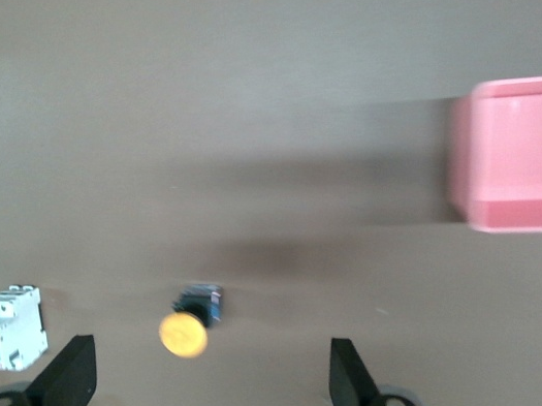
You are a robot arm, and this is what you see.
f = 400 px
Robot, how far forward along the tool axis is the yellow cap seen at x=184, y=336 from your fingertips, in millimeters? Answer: 164 millimeters
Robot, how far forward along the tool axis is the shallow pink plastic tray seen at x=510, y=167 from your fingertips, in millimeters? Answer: 190 millimeters
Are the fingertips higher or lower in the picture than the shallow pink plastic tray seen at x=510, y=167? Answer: lower
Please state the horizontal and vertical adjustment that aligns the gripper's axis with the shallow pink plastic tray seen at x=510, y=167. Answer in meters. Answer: 0.247 meters right / 0.069 meters up
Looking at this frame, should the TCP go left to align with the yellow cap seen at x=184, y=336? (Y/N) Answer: Y
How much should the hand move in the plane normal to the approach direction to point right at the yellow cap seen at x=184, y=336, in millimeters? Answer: 37 millimeters left / 71 millimeters down
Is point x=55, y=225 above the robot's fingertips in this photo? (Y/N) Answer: Y
